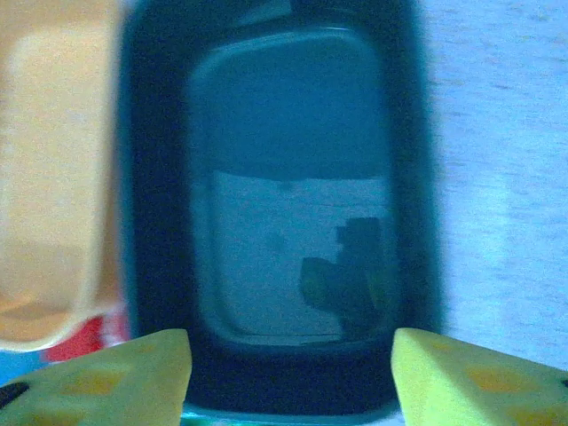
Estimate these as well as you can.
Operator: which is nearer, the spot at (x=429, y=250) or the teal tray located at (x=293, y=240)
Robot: the spot at (x=429, y=250)
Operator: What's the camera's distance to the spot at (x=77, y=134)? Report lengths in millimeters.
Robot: 270 millimeters
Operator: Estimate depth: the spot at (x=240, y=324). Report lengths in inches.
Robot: 9.2 inches
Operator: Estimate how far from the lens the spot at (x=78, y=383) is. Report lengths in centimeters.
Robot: 6.8 centimeters
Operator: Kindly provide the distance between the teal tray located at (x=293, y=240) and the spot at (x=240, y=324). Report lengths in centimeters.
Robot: 6.7 centimeters
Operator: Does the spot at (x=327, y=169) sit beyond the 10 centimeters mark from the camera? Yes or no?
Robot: yes
